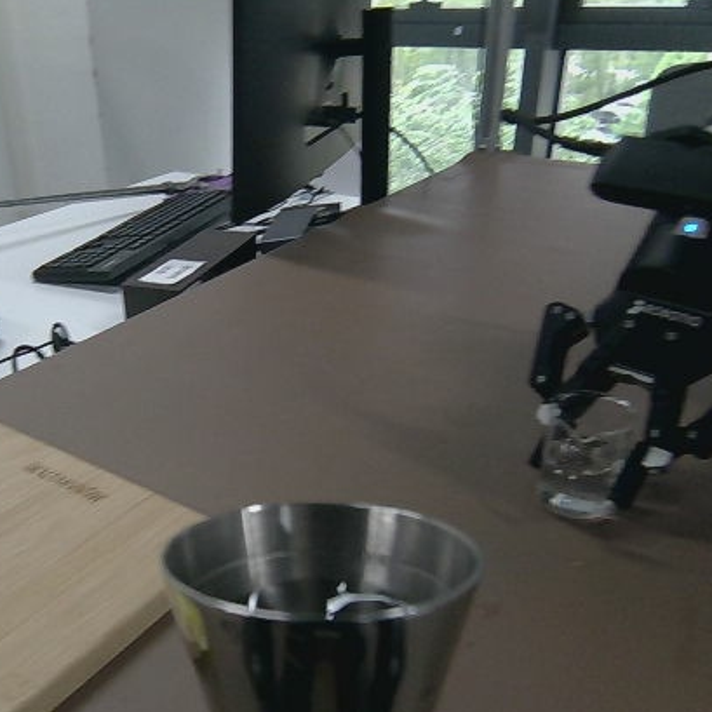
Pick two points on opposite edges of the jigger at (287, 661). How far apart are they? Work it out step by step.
Real span ≈ 5.4 cm
Edges: (192, 661), (450, 661)
Apparent span = 450 - 192 = 258 px
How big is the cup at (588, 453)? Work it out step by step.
Real span ≈ 7.3 cm
Edges: (587, 519), (590, 392)
Apparent span = sqrt((590 - 587)^2 + (519 - 392)^2) = 127 px
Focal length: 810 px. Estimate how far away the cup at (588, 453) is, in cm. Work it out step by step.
Depth = focal length * real span / apparent span = 810 * 7.3 / 127 = 46.6 cm
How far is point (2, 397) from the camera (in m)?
0.644
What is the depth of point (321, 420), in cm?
58.9
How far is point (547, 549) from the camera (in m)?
0.451
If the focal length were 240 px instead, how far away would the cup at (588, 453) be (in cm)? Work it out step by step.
Depth = focal length * real span / apparent span = 240 * 7.3 / 127 = 13.8 cm
